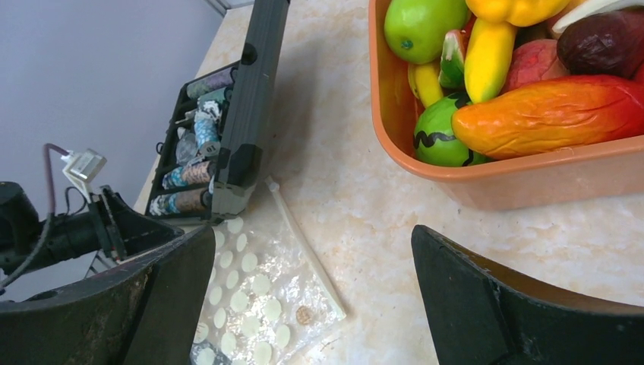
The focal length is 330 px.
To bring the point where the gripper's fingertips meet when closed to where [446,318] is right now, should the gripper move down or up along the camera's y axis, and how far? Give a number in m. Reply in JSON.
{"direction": "down", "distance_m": 0.024}

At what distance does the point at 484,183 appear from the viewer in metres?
0.256

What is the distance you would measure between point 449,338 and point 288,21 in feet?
2.422

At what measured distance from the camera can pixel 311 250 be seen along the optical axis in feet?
1.566

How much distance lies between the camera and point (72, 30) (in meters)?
0.687

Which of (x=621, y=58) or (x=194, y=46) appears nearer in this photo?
(x=621, y=58)

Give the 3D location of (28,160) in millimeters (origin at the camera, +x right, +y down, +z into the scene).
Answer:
(-609, -51, 672)

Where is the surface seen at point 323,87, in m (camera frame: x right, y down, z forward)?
(0.002, -0.172, 0.583)

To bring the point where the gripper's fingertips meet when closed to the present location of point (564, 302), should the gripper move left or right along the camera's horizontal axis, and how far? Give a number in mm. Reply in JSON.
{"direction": "right", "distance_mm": 53}

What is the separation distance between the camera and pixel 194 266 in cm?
12.2

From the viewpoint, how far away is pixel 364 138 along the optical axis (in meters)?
0.497

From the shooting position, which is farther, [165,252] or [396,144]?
[396,144]

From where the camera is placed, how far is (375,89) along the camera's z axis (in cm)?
29.4

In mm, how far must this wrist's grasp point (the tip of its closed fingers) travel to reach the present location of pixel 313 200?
358

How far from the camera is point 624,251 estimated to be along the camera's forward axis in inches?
11.62

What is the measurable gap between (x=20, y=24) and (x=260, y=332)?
73.4 centimetres

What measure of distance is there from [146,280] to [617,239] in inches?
15.19

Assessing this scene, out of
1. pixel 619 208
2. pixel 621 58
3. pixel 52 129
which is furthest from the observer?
pixel 52 129

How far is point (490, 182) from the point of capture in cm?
25.2

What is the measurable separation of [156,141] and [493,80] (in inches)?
32.99

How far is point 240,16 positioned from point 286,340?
0.774m

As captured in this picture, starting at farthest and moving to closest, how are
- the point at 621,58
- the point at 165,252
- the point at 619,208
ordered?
the point at 619,208, the point at 621,58, the point at 165,252

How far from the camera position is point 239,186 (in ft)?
1.223

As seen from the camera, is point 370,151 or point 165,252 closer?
point 165,252

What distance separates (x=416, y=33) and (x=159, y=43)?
2.461 feet

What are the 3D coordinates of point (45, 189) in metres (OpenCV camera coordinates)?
(-0.599, 0.011, 0.703)

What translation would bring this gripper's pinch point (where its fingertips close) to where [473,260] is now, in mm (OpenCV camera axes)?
(50, 3, -49)
